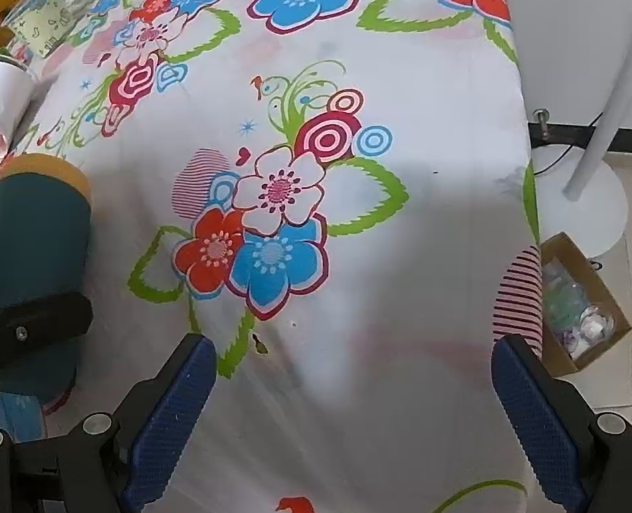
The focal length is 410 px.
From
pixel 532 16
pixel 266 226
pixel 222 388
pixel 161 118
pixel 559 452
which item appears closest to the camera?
pixel 559 452

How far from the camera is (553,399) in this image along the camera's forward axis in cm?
7.7

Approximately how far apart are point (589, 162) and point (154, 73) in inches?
32.14

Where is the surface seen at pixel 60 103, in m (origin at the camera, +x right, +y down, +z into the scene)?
(-0.221, -0.124, 0.281)

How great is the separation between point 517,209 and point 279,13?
7.65 inches

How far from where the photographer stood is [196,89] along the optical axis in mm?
219

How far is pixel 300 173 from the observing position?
6.75 inches

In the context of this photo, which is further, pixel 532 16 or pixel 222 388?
pixel 532 16

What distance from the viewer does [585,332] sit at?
0.655 metres

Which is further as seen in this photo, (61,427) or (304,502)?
(61,427)

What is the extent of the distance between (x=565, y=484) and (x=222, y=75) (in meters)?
0.240

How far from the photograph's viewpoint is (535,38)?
0.594m

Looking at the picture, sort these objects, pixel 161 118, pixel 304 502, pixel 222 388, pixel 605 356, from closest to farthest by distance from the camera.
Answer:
pixel 304 502 < pixel 222 388 < pixel 161 118 < pixel 605 356

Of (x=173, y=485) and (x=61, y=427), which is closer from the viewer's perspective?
(x=173, y=485)

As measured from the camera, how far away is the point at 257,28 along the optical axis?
0.229m

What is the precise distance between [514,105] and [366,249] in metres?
0.093

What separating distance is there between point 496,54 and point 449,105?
0.144ft

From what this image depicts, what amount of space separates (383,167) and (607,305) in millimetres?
727

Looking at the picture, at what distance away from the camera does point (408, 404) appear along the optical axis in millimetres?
124

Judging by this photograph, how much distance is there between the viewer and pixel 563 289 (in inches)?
27.83

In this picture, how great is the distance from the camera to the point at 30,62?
0.371 metres

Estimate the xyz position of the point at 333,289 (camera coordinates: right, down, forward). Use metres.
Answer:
(0.006, 0.012, 0.147)

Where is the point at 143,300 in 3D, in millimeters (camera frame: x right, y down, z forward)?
(-78, 21, 172)
